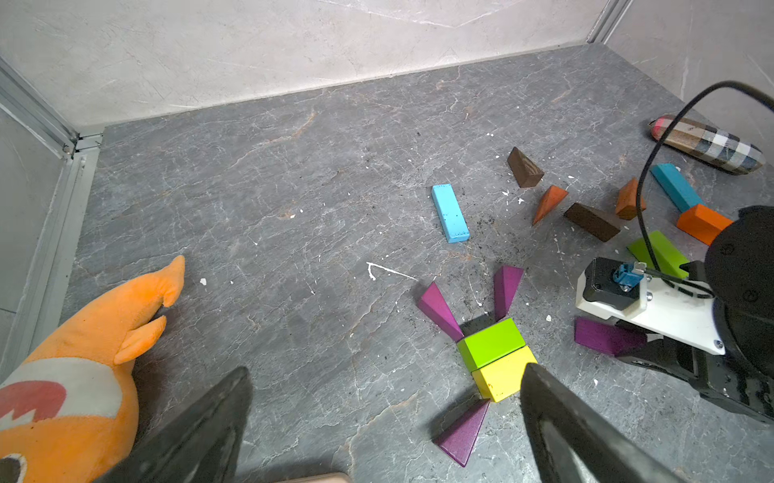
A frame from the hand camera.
[request] From the image, estimate how long the green brick near column 482, row 347 really is.
[reply] 6.5 centimeters
[request] Which one's further back, the orange brick near column 700, row 222 or the yellow brick near column 498, row 378?
[reply] the orange brick
[request] distance from camera to the blue bar near column 450, row 213?
[reply] 37.9 centimeters
